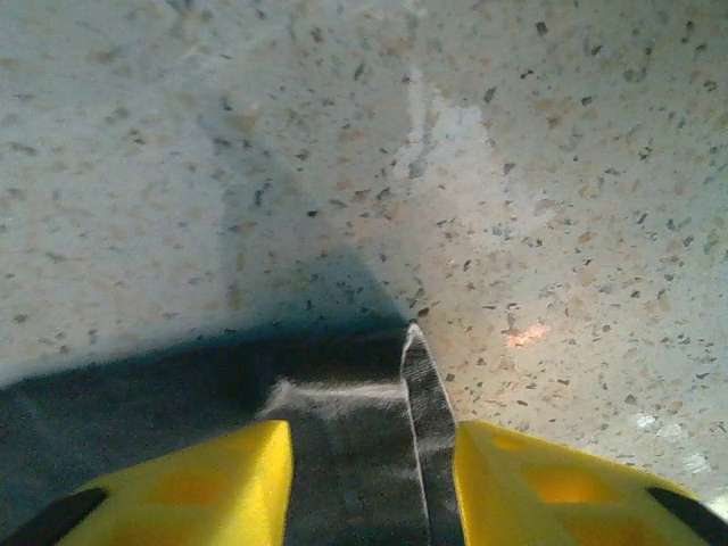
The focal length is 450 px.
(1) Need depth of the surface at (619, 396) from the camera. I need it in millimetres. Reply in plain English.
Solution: Looking through the camera, the surface at (619, 396) is about 120 mm away.
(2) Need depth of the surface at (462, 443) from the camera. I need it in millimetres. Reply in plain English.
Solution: Looking through the camera, the surface at (462, 443) is about 86 mm away.
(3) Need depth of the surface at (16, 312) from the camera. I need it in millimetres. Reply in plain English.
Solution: Looking through the camera, the surface at (16, 312) is about 100 mm away.
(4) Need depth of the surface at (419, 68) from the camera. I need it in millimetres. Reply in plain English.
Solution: Looking through the camera, the surface at (419, 68) is about 86 mm away.
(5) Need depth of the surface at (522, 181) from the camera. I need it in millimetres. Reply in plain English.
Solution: Looking through the camera, the surface at (522, 181) is about 95 mm away.
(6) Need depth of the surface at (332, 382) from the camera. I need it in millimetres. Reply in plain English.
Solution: Looking through the camera, the surface at (332, 382) is about 104 mm away.
